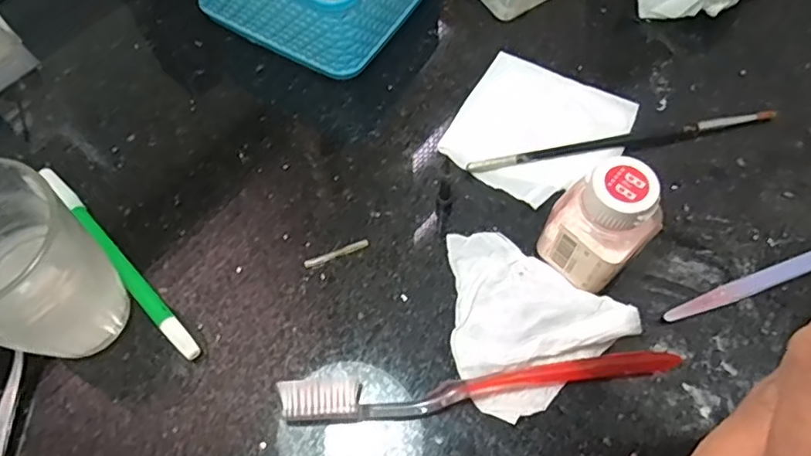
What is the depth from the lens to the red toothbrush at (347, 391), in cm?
27.5
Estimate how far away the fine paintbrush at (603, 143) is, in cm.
34.0
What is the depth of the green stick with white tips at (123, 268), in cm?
30.7
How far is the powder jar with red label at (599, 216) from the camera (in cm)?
27.9
